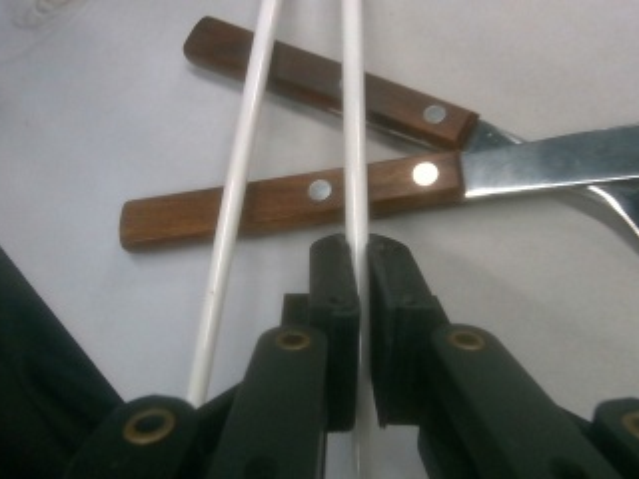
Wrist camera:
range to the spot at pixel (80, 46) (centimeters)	16.6
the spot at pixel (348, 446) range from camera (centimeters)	8.9
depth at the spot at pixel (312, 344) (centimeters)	6.7
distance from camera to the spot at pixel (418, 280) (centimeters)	7.9
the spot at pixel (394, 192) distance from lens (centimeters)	11.0
